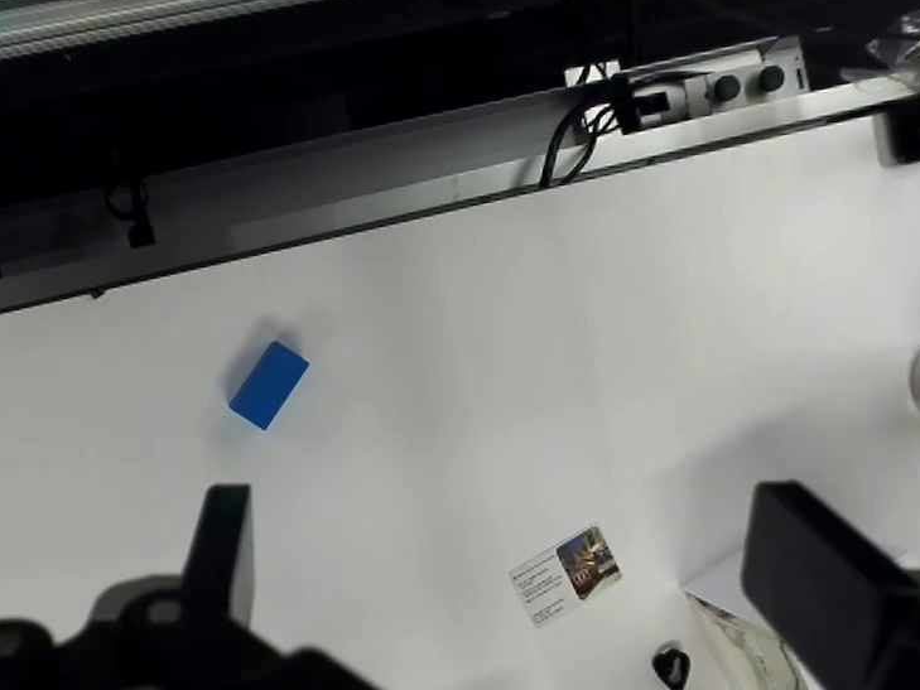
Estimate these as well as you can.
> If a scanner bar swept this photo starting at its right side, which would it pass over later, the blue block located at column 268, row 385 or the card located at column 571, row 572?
the blue block
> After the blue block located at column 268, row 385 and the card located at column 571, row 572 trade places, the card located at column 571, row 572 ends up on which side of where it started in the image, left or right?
left
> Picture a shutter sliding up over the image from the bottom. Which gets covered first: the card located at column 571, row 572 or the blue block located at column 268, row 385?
the card
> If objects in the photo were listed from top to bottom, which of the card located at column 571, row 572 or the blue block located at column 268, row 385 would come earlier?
the blue block
